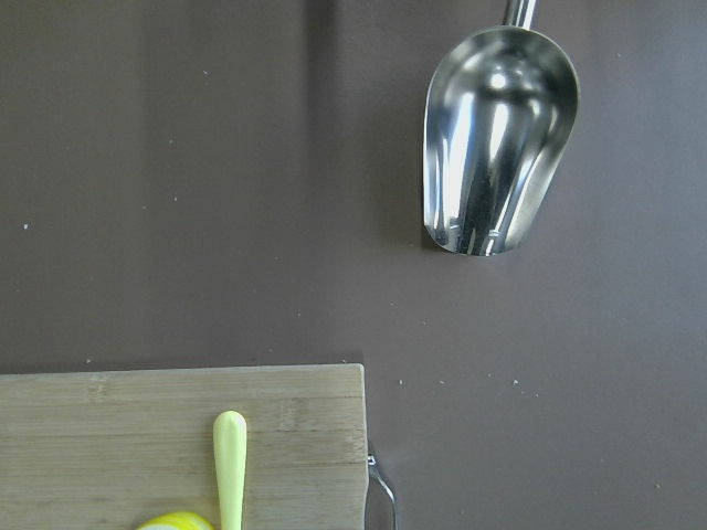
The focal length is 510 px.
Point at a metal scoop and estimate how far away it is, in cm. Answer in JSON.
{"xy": [504, 88], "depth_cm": 34.3}
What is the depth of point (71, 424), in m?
0.354
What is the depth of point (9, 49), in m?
0.383
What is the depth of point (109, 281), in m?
0.375
